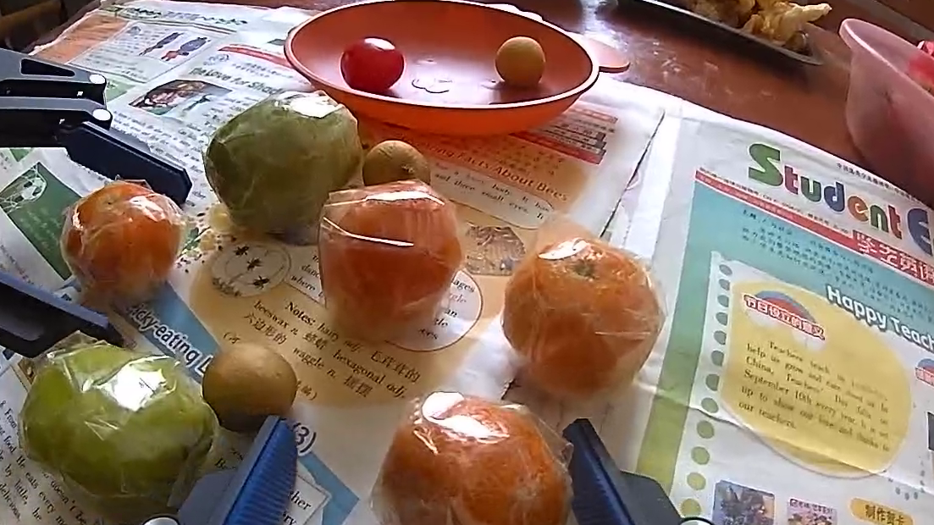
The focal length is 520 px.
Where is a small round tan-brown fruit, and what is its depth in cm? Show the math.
Pixel: (393, 159)
Edges: (364, 163), (427, 161)
Apparent size = sqrt((427 - 364)^2 + (163 - 161)^2) = 63 px
Physical size: about 2.2 cm
Distance = focal length * physical size / apparent size = 520 * 2.2 / 63 = 18.2 cm
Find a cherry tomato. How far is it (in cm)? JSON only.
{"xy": [370, 63], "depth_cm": 22.3}
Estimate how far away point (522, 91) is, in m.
0.237
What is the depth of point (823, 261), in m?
0.169
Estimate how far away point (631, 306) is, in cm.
11.2
